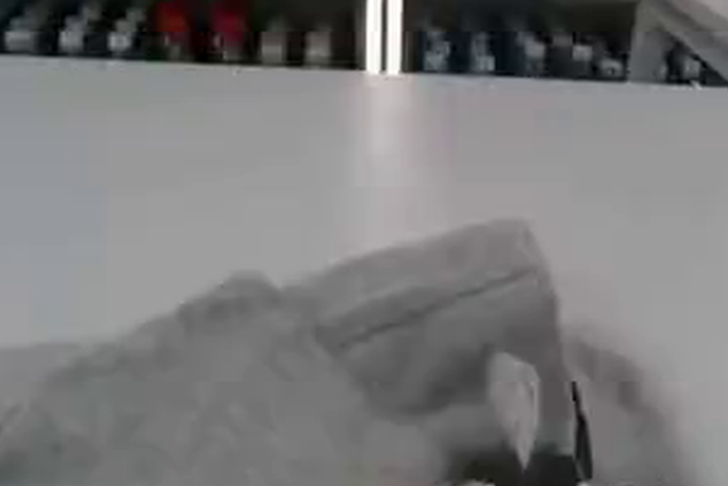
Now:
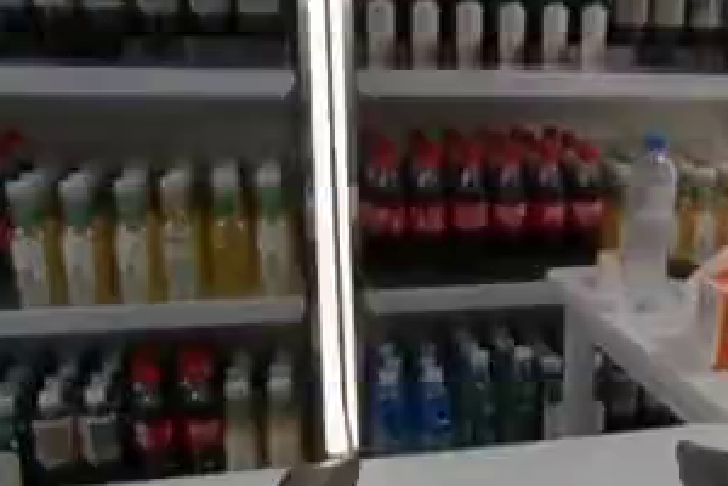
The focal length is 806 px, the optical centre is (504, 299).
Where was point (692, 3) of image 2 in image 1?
out of view
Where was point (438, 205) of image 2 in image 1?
out of view
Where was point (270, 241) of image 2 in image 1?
out of view
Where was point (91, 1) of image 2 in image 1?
out of view
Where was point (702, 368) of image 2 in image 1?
out of view
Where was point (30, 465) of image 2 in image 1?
hidden
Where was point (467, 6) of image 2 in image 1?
out of view
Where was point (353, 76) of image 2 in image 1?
out of view
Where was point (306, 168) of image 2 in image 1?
out of view
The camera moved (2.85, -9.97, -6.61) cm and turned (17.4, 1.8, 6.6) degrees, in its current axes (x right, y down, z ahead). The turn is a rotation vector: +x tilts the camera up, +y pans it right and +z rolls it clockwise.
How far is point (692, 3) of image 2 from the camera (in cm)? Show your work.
In image 1: out of view, so can't triangulate
Estimated depth ≈ 140.8 cm
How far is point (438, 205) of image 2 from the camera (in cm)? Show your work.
In image 1: out of view, so can't triangulate
Estimated depth ≈ 135.8 cm
